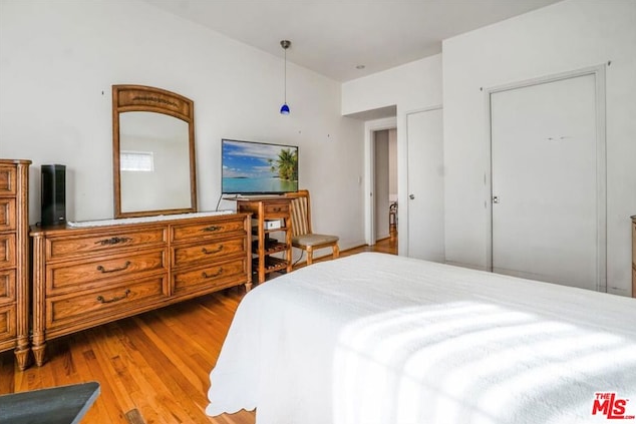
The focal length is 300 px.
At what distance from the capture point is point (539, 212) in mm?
3126

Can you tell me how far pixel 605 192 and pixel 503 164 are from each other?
884 millimetres

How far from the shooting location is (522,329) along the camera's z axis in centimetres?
92

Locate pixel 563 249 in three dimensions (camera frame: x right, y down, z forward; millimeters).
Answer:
(2443, 369, 3011)

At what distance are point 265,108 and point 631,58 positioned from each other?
3.55 m

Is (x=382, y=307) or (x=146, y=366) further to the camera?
(x=146, y=366)

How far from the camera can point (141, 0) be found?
107 inches

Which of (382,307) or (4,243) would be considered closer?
(382,307)

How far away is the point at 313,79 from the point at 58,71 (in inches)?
119

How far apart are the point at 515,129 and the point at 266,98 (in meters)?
2.87

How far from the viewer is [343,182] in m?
5.04

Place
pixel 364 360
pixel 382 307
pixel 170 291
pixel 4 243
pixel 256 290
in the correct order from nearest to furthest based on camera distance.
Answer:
1. pixel 364 360
2. pixel 382 307
3. pixel 256 290
4. pixel 4 243
5. pixel 170 291

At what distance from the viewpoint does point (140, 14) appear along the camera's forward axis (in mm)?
2723

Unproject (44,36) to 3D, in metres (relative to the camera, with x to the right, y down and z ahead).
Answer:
(-2.03, -1.30, 2.24)

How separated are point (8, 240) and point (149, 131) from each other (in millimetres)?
1373

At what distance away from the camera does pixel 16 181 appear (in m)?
1.75

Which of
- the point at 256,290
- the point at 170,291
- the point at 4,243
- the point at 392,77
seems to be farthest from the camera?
the point at 392,77

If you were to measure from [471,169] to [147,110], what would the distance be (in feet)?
11.2

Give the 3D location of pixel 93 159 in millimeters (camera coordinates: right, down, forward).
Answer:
(-1838, -428, 2481)

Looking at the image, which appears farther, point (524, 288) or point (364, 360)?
point (524, 288)

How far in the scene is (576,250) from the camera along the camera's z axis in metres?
2.94

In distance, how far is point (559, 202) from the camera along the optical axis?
119 inches

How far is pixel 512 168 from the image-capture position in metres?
3.26
